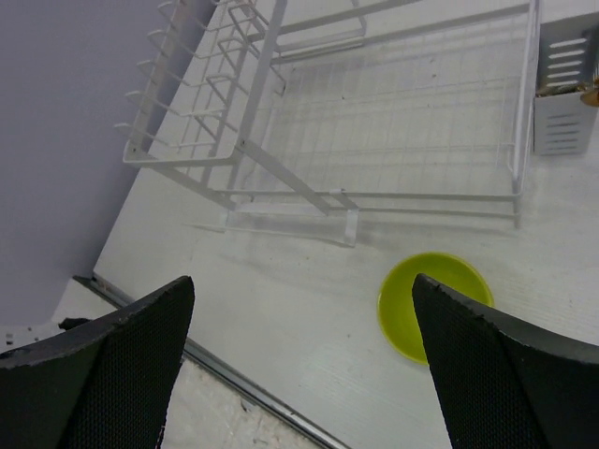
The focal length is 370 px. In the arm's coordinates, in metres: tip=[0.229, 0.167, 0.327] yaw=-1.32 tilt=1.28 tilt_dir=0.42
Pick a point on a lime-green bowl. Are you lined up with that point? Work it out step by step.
Lime-green bowl: pixel (398, 322)
Spot straight below the gripper: (447, 334)
Error right in the picture ≈ -0.041 m
Error up in the picture ≈ 0.012 m
Picture right, in the arm's axes = (cos(yaw), sin(yaw)) = (cos(-1.32), sin(-1.32)) = (0.248, -0.969)
Picture up, in the arm's axes = (-sin(yaw), cos(yaw)) = (0.969, 0.248)
Move = error right · picture right + error up · picture up = -0.041 · (0.248, -0.969) + 0.012 · (0.969, 0.248) = (0.001, 0.043) m
Goal = tip + move = (0.229, 0.167) + (0.001, 0.043) = (0.230, 0.210) m
Length of the move = √(0.001² + 0.043²) = 0.043 m
Lined up (within 0.02 m)? 0.043 ≥ 0.02, so no
